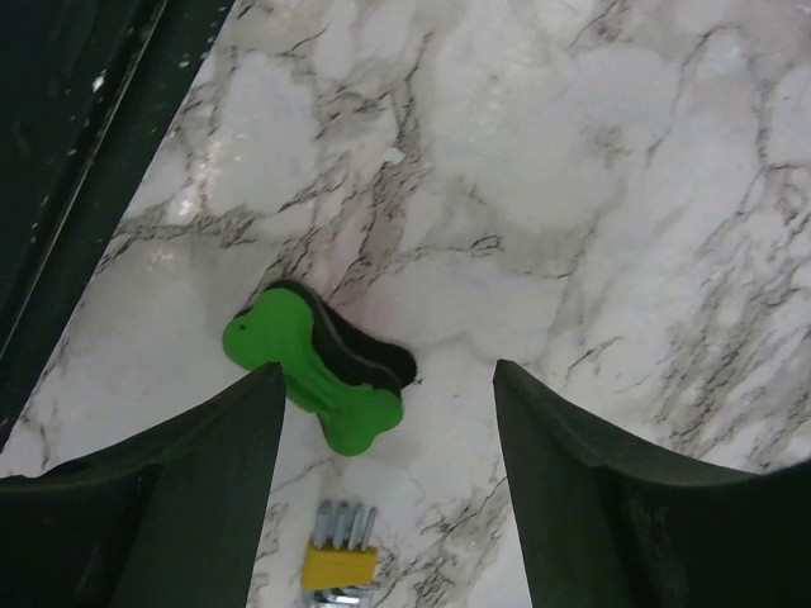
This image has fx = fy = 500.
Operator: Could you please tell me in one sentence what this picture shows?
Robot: Two dark gripper fingers are above a marble-patterned surface with a green and black bone-shaped object, a yellow item with metal prongs, and part of something dark at the left edge.
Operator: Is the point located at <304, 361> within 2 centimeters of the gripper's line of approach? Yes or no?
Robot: no
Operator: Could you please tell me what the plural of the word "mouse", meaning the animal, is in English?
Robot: The plural of "mouse" is "mice".
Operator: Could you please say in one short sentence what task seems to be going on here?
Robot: The gripper seems to be getting ready to pick up the green and black bone-shaped object.
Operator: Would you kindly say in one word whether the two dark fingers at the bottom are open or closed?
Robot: Open
